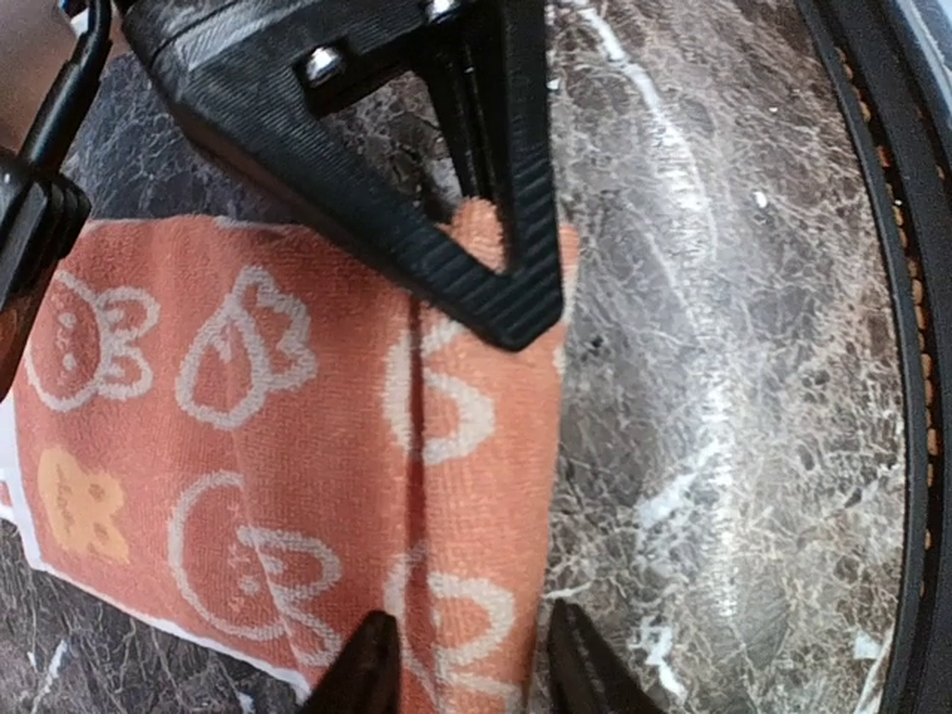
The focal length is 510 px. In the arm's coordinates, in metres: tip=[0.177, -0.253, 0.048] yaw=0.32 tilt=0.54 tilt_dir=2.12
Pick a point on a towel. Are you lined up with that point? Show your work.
Towel: pixel (272, 449)
Where the gripper would land: (475, 629)
Error right in the image ≈ -0.049 m
Error up in the image ≈ 0.035 m
Image right, in the arm's axes = (cos(yaw), sin(yaw)) = (cos(0.32), sin(0.32)) = (0.949, 0.315)
Image up, in the arm's axes = (-sin(yaw), cos(yaw)) = (-0.315, 0.949)
Move = error right × image right + error up × image up = -0.049 × (0.949, 0.315) + 0.035 × (-0.315, 0.949) = (-0.058, 0.018) m
Goal = tip + move = (0.177, -0.253) + (-0.058, 0.018) = (0.119, -0.235) m
Length of the move = √((-0.058)² + 0.018²) = 0.061 m
Lined up (within 0.02 m)? 0.061 ≥ 0.02, so no
